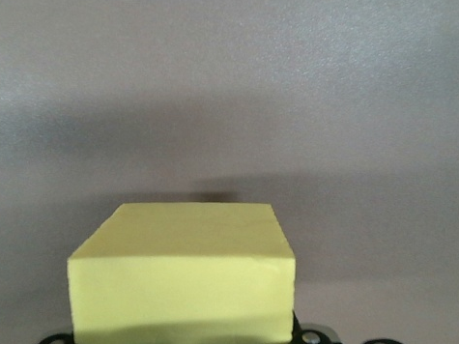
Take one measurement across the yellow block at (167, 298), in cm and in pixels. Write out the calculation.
True span ≈ 6.2 cm
Edge pixels: (71, 298), (293, 298)
Apparent span = 293 - 71 = 222 px
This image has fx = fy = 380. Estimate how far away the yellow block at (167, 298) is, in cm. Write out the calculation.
Distance = focal length * true span / apparent span = 380 * 6.2 / 222 = 10.6 cm
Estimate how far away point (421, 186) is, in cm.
19.6
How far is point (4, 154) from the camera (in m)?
0.199
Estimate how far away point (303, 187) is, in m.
0.198
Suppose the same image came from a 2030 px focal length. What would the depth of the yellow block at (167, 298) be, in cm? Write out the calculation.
Distance = focal length * true span / apparent span = 2030 * 6.2 / 222 = 56.7 cm
